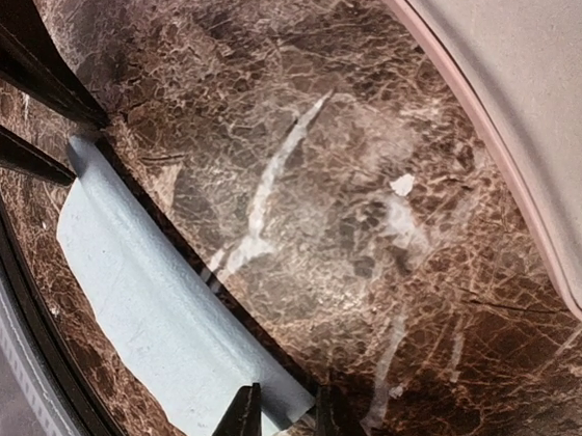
Input: How much distance separates the camera from the surface at (421, 389) (inches)?
Output: 3.3in.
Input: So how much further back is the surface at (180, 419) than the surface at (421, 174), then (inches)?
Output: 1.7in.
Input: Checking: how far is the surface at (195, 315) from the surface at (421, 389) (inches)?
Output: 2.8in.
Input: Is the surface at (195, 315) farther from the camera than the surface at (475, 74)?
Output: Yes.
Input: Say the depth of the surface at (581, 257). I need it in inches.
Output: 2.5in.
